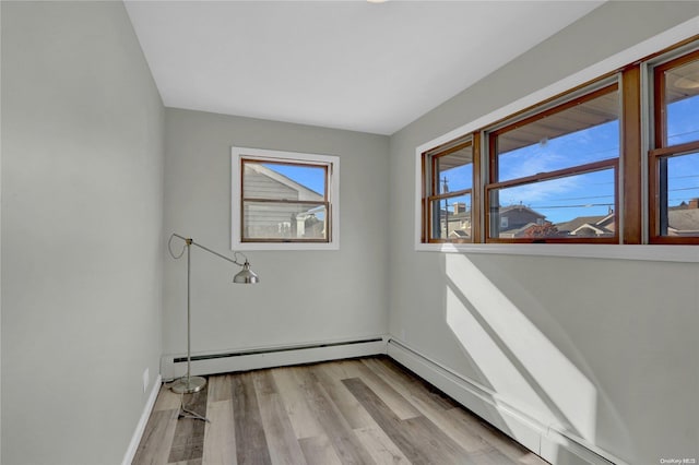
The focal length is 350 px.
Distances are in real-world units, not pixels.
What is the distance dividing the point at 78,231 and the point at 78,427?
0.74 meters

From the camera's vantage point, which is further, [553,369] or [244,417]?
[244,417]

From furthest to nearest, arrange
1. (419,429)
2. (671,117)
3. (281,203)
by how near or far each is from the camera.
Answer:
(281,203), (419,429), (671,117)

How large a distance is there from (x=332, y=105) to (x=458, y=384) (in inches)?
108

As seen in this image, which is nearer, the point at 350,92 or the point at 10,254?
the point at 10,254

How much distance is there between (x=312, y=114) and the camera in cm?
352

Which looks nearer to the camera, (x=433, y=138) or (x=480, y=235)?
(x=480, y=235)

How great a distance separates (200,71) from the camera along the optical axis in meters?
2.67

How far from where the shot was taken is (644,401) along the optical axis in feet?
5.51

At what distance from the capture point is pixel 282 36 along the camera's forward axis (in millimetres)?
2217

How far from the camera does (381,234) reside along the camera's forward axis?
4.18 m

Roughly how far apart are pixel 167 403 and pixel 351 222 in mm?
2469

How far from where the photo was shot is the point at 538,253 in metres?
2.22

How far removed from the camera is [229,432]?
7.95ft

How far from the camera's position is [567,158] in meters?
2.15

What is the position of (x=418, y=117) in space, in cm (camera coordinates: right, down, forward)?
(72, -120, 359)

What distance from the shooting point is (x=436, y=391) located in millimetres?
3090

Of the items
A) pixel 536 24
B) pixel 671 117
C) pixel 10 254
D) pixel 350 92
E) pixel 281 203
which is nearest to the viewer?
pixel 10 254

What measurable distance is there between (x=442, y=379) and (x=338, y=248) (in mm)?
1731

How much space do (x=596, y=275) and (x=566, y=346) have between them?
1.53 ft

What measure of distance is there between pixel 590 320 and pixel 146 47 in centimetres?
326

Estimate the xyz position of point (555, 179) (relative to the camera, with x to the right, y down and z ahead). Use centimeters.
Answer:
(133, -34, 223)

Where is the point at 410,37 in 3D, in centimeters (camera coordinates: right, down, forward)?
(39, -125, 221)
